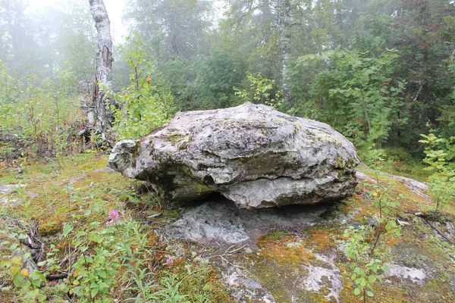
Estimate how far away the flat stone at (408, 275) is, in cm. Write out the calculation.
Edge pixels: (386, 268), (426, 277)
Physical span ≈ 33.6 cm
Span in pixels = √((426 − 386)² + (277 − 268)²) = 41 px
Focal length ≈ 240 px
Depth = focal length × physical span ÷ span in pixels = 240 × 33.6 ÷ 41 = 196.7 cm
